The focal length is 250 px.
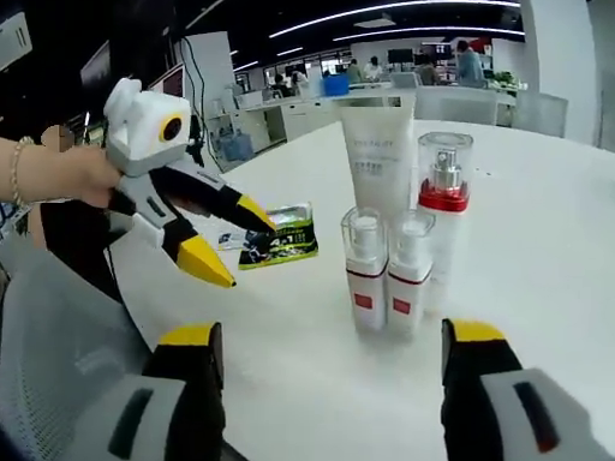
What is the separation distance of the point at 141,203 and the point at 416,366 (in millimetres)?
263

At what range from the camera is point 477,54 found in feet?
8.062

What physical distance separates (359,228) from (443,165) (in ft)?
0.240

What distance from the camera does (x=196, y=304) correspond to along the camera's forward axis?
11.63 inches

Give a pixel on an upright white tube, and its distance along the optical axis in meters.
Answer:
[376,159], 0.177 meters

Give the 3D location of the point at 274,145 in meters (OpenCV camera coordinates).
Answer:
(-0.538, -1.324, 3.809)

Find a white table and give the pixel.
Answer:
[550,273]

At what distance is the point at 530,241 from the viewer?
0.805 ft

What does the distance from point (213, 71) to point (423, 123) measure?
14.596 feet

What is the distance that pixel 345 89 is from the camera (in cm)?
262.3

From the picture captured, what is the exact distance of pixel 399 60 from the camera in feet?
13.316

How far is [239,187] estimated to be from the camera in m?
0.612

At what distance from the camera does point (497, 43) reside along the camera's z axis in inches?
118.59

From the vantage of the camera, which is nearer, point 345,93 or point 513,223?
point 513,223

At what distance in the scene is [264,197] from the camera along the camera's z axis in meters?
0.528

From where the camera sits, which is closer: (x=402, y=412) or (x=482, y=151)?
(x=402, y=412)

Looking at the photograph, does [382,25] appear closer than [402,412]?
No

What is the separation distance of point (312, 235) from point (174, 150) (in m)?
0.226

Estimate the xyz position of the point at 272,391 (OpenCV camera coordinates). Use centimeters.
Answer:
(-3.4, 14.1, 18.7)
